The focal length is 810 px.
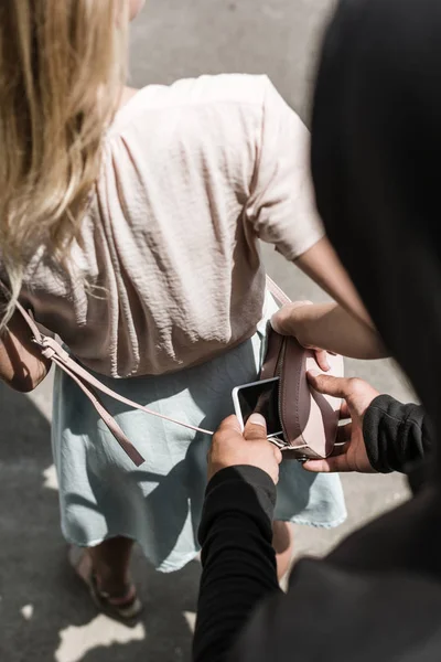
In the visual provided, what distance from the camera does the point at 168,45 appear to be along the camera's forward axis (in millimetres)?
3287

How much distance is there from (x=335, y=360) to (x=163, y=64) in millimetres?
2254

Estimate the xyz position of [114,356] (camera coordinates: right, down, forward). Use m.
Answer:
(-0.15, 0.04, 1.13)

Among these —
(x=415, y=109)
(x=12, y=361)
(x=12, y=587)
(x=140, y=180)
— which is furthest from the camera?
(x=12, y=587)

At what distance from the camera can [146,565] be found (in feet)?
6.67

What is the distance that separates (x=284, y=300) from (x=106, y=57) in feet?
1.89

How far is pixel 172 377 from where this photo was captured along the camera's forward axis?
4.03 feet

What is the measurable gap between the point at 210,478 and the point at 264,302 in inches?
10.8

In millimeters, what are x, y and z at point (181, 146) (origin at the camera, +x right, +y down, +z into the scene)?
(-42, -199, 868)

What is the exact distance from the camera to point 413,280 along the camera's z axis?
0.51m

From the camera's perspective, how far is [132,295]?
103 centimetres

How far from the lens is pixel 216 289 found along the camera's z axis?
3.41 feet

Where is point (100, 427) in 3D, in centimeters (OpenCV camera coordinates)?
(-19, 15, 129)

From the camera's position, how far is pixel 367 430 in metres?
1.19

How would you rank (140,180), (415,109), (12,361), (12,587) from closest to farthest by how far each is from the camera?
(415,109)
(140,180)
(12,361)
(12,587)

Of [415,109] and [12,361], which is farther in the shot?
[12,361]

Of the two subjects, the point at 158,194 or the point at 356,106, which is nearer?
the point at 356,106

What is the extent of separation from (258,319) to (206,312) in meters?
0.13

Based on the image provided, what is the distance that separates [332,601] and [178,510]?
2.87 feet

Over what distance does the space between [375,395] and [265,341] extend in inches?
7.5

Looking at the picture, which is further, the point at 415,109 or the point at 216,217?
the point at 216,217

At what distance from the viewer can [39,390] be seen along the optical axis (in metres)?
2.34

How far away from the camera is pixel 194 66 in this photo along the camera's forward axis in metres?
3.18
